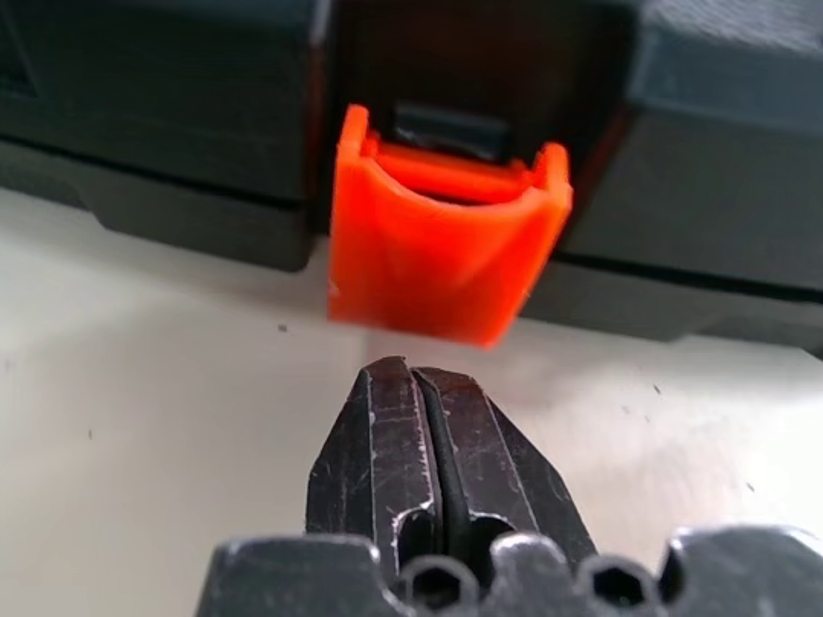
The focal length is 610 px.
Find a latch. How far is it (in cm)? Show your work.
Position in the image: (443, 245)
Opposite edges: (333, 209), (550, 251)
Size in the image = √((550 − 333)² + (251 − 209)²) = 221 px
Real size ≈ 2.9 cm
Depth = focal length × real size / size in the image = 610 × 2.9 / 221 = 8.0 cm
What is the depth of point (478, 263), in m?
0.080
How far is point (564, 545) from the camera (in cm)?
6.0
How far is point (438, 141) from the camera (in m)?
0.083
